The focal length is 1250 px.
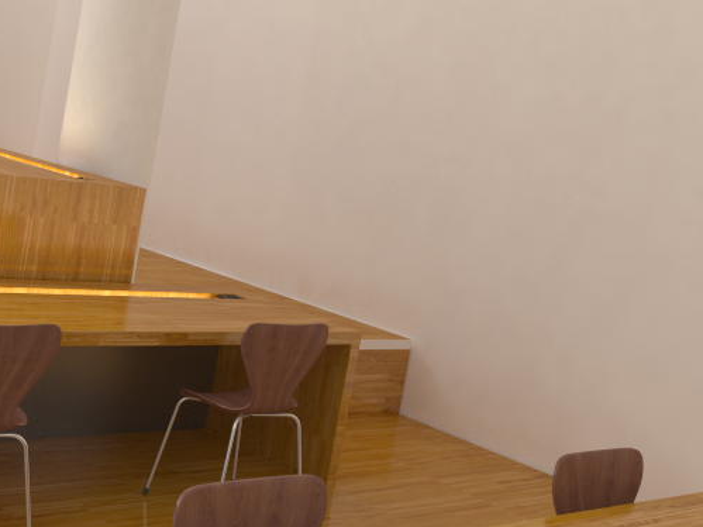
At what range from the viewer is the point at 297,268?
22.4 feet

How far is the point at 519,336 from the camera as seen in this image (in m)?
5.84

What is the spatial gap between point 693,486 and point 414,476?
3.62ft

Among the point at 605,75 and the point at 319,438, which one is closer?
the point at 319,438

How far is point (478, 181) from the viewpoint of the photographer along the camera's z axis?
6.02 m

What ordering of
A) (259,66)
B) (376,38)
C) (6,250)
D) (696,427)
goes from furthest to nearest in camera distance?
(259,66)
(376,38)
(696,427)
(6,250)

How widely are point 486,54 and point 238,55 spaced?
1784 mm

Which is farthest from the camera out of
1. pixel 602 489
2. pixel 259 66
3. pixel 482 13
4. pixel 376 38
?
pixel 259 66

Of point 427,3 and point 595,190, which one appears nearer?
point 595,190

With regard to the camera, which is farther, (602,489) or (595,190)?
(595,190)

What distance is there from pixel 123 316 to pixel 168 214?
3432 mm

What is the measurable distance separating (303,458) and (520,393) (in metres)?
1.31

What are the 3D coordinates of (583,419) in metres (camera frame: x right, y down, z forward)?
(0.99, 0.66, 5.60)

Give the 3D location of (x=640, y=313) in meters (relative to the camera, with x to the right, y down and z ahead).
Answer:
(1.20, 0.20, 5.43)

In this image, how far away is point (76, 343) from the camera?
12.6 ft

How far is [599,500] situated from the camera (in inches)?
127

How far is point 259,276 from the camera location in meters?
7.02

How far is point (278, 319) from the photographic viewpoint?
474 cm

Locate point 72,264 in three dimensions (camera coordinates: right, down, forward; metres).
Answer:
(-1.07, 0.01, 4.72)

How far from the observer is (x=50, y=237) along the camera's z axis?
15.1ft

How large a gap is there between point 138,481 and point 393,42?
2885 millimetres

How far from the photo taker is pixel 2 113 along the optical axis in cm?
842

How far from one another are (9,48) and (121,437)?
4279 mm
